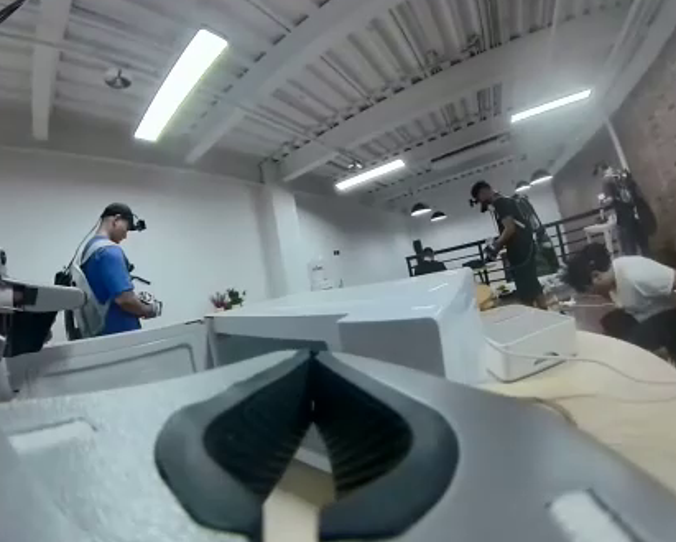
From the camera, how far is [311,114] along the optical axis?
2551 millimetres

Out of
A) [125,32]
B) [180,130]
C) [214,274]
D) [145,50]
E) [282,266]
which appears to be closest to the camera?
[125,32]

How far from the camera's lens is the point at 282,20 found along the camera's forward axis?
1.226 m

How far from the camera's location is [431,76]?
7.117 ft

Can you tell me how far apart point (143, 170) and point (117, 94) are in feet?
2.937

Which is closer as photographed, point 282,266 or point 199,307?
point 199,307

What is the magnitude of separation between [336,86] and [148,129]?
186.4 centimetres

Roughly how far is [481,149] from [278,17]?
154.93 inches

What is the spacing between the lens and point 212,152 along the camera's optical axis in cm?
278.2

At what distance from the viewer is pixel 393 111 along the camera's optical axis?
2.503 m

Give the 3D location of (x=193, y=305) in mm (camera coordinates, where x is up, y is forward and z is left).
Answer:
(-446, 2604, 1662)

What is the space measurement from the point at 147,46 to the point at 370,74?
2.086 meters

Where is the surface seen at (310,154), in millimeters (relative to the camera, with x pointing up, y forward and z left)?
(1655, 3228, 382)

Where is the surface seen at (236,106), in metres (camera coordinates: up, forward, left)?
(1.436, 1.756, 0.890)

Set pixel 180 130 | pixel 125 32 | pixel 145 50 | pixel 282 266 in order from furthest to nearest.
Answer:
pixel 282 266 → pixel 180 130 → pixel 145 50 → pixel 125 32

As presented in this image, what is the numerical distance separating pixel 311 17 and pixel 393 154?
3.215 meters

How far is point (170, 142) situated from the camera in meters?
2.282

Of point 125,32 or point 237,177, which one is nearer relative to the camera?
point 125,32

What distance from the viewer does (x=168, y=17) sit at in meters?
0.900

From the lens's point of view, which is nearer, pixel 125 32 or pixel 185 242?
pixel 125 32

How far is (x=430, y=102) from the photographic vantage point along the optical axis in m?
2.273

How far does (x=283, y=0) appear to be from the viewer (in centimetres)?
106.4

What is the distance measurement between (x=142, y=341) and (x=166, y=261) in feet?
8.493
